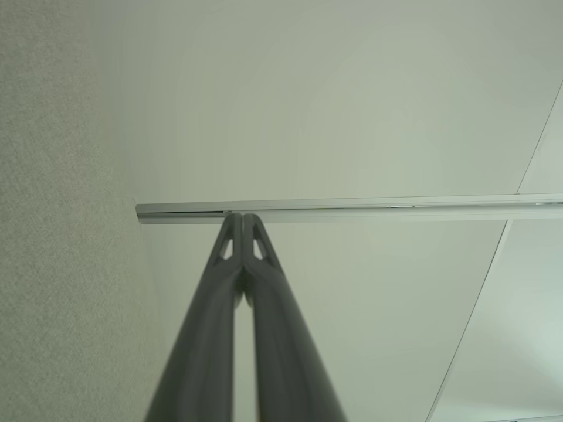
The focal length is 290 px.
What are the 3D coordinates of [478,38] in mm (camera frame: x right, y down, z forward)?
(423, -373, 633)

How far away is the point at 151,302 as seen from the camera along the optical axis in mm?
432

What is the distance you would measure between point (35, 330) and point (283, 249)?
0.64m

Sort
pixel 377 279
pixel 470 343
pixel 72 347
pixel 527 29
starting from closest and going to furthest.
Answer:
pixel 72 347, pixel 527 29, pixel 377 279, pixel 470 343

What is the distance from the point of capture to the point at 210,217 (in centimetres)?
74.1

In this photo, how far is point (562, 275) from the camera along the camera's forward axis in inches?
37.47

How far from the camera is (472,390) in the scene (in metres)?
1.13

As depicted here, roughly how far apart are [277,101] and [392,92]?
26.1 cm

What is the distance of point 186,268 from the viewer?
2.640 feet

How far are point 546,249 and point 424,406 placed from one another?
717 millimetres

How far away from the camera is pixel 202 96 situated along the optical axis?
608 mm

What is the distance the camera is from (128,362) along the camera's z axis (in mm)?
335

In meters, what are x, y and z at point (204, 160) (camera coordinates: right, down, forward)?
(-0.184, -0.121, 0.670)

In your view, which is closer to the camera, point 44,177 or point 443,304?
point 44,177

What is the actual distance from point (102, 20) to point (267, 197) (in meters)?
0.52

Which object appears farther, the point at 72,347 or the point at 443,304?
the point at 443,304

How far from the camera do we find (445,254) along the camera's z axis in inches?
34.08

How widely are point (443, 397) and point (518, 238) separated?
0.68 metres

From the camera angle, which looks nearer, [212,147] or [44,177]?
[44,177]

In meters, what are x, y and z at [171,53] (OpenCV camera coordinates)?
(-0.229, -0.330, 0.564)

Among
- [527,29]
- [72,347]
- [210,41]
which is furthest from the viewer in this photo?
[527,29]

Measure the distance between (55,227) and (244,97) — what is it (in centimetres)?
50.2

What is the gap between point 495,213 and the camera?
812mm
